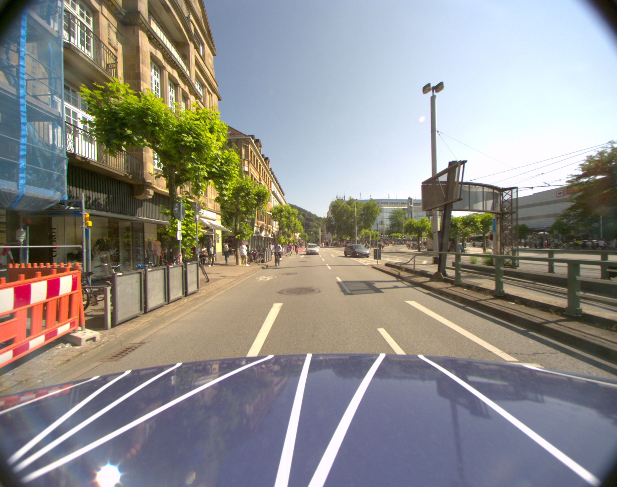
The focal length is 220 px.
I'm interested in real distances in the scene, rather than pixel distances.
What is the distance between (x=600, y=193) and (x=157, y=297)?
50.4 meters

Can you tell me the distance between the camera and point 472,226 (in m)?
26.8

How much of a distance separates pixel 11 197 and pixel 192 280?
3.91 meters

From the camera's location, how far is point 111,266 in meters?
9.34

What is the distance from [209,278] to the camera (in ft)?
34.0

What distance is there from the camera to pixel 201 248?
16.5 metres

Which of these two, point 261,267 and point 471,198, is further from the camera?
point 261,267

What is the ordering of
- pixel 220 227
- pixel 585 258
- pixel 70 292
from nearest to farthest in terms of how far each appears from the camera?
pixel 70 292, pixel 220 227, pixel 585 258

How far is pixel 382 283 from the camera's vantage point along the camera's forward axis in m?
10.3

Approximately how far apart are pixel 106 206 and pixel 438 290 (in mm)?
13151

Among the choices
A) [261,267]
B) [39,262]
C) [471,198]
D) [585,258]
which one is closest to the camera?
[39,262]

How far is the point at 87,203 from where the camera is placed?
777 cm

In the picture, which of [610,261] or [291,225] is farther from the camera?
[291,225]

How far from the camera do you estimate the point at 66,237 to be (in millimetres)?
7809

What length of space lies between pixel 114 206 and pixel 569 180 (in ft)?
180

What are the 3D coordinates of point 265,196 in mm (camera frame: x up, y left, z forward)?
(3426, 3075, 15108)

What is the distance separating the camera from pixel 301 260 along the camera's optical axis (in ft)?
71.6

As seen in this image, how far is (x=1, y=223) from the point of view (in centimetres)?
566

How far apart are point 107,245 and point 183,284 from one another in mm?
5737

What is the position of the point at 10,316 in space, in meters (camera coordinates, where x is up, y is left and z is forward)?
(-0.84, 3.57, 2.58)

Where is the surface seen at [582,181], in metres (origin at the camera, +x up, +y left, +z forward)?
(9.20, -39.14, 31.10)

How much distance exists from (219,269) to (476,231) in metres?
29.6

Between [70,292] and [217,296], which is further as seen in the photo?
[217,296]
